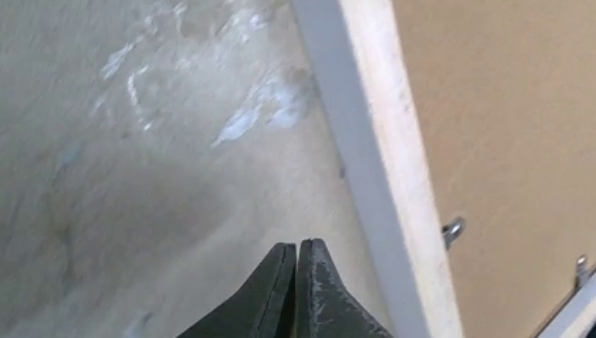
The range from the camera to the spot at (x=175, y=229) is 6.1 inches.
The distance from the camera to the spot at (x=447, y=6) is 7.3 inches.
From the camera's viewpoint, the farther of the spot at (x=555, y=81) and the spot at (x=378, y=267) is the spot at (x=555, y=81).
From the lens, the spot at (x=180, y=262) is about 6.2 inches away.
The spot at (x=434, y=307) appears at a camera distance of 8.1 inches.
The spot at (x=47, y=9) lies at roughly 4.7 inches from the camera.
